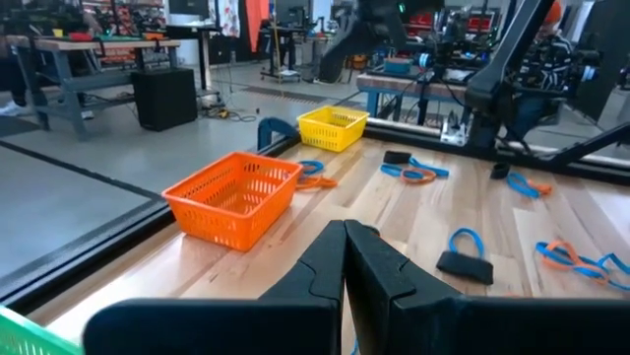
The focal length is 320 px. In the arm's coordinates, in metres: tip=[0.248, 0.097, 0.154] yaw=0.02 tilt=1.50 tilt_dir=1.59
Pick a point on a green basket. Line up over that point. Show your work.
Green basket: at (25, 338)
Where the gripper would land: below the image
Offset right in the image ≈ -0.187 m
Offset up in the image ≈ 0.047 m
Image right, in the arm's axes = (cos(yaw), sin(yaw)) = (cos(0.02), sin(0.02)) = (1.000, 0.020)
Image up, in the arm's axes = (-sin(yaw), cos(yaw)) = (-0.020, 1.000)
Move = offset right × image right + offset up × image up = -0.187 × (1.000, 0.020) + 0.047 × (-0.020, 1.000) = (-0.188, 0.043) m
Target = tip + move = (0.248, 0.097) + (-0.188, 0.043) = (0.060, 0.140) m
Distance to move = √((-0.188)² + 0.043²) = 0.193 m
Lined up before moving (within 0.02 m)? 0.193 ≥ 0.02, so no
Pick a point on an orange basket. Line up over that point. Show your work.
Orange basket: at (228, 201)
Where the gripper would land: below the image
Offset right in the image ≈ -0.130 m
Offset up in the image ≈ 0.307 m
Image right, in the arm's axes = (cos(yaw), sin(yaw)) = (cos(0.02), sin(0.02)) = (1.000, 0.020)
Image up, in the arm's axes = (-sin(yaw), cos(yaw)) = (-0.020, 1.000)
Move = offset right × image right + offset up × image up = -0.130 × (1.000, 0.020) + 0.307 × (-0.020, 1.000) = (-0.136, 0.304) m
Target = tip + move = (0.248, 0.097) + (-0.136, 0.304) = (0.112, 0.401) m
Distance to move = √((-0.136)² + 0.304²) = 0.333 m
Lined up before moving (within 0.02 m)? 0.333 ≥ 0.02, so no
